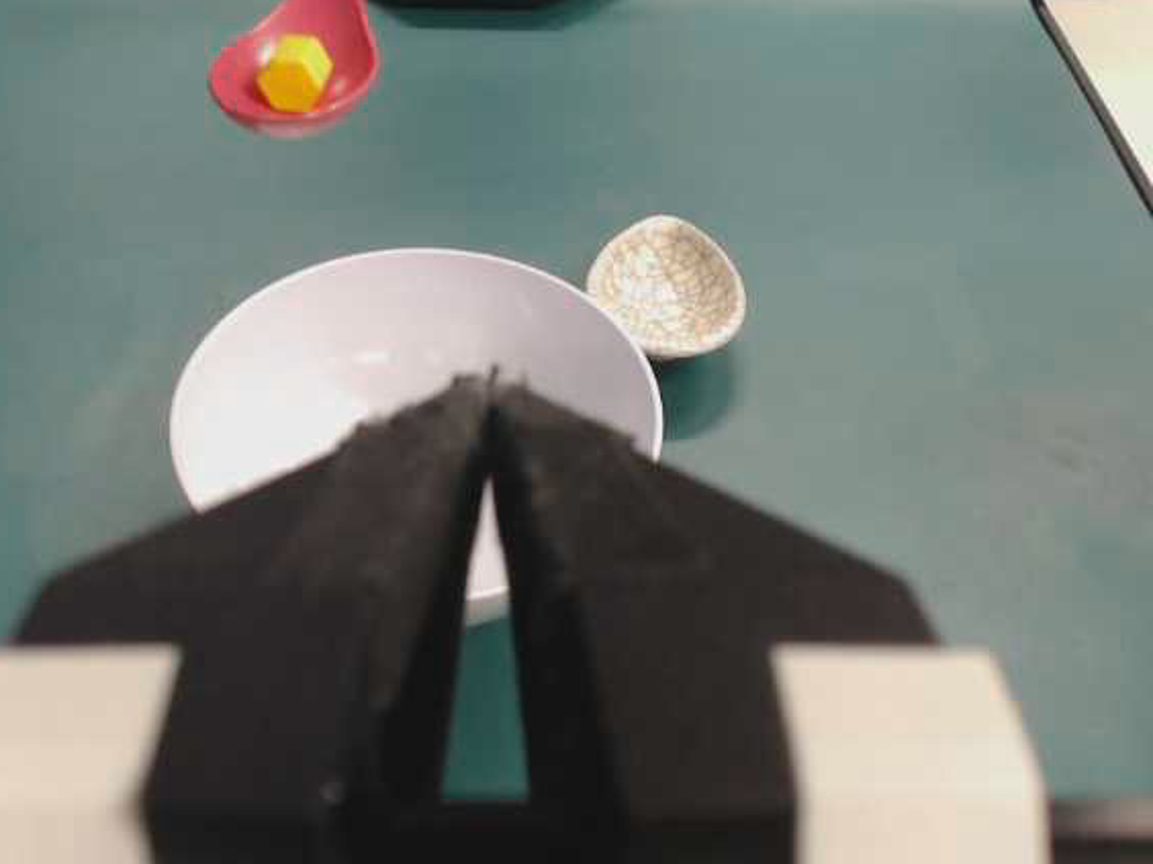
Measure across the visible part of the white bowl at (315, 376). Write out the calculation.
True span ≈ 15.7 cm
Edges: (177, 393), (632, 342)
Span in pixels = √((632 - 177)² + (393 - 342)²) = 458 px
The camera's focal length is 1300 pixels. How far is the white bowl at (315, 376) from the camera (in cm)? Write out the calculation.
Depth = focal length × true span / span in pixels = 1300 × 15.7 / 458 = 44.6 cm
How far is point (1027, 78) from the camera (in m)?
0.692
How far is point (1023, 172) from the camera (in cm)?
62.9
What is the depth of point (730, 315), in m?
0.515
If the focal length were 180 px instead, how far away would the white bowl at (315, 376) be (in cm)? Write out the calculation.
Depth = focal length × true span / span in pixels = 180 × 15.7 / 458 = 6.2 cm
